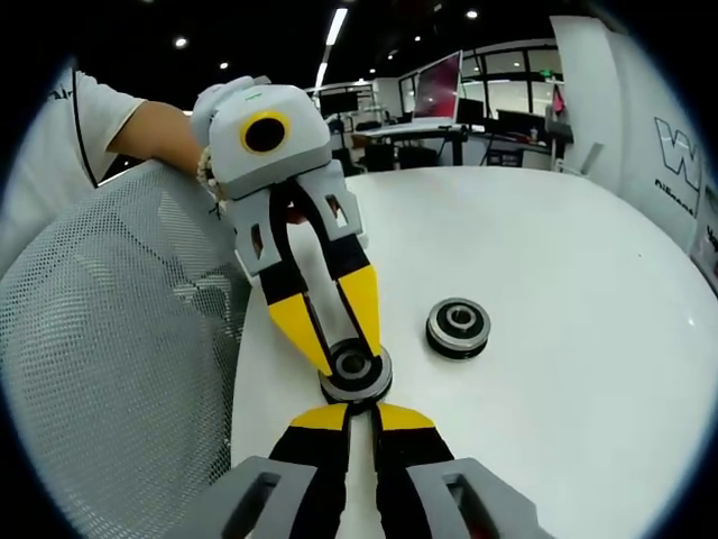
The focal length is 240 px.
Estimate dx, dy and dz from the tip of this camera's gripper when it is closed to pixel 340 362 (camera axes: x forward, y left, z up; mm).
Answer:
(5, 17, 18)

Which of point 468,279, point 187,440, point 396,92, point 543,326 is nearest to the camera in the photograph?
point 187,440

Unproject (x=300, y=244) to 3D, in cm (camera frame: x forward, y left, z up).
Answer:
(27.9, 7.6, 4.9)

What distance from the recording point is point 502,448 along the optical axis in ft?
0.292

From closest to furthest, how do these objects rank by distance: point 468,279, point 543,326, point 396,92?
point 543,326 → point 468,279 → point 396,92

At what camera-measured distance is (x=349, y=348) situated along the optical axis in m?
0.136

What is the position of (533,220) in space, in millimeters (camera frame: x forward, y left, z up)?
(258, -236, 88)

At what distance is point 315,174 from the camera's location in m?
0.139

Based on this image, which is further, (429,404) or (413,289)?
(413,289)

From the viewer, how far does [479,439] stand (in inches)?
3.82

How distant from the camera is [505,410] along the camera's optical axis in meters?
0.105

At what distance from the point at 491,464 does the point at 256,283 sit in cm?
25.1

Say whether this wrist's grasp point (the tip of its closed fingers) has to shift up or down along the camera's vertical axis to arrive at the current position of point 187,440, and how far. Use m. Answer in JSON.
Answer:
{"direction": "down", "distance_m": 0.044}

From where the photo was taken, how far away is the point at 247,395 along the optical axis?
0.137 m

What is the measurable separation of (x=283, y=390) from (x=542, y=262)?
260mm

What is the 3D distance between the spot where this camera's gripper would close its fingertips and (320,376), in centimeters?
3.0

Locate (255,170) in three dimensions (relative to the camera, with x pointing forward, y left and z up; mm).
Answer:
(112, 60, 64)

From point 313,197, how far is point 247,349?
4.94 inches

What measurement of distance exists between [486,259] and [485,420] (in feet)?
0.502

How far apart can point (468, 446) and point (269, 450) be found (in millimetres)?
112

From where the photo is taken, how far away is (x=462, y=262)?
0.211 metres

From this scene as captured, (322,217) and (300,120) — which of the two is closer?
(300,120)

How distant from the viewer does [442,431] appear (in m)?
0.106

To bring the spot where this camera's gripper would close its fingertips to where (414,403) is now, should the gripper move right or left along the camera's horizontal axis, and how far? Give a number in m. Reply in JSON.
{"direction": "right", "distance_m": 0.026}

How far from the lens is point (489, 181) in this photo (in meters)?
0.395

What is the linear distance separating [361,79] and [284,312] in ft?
13.935

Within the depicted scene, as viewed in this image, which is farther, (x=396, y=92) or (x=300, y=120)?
(x=396, y=92)
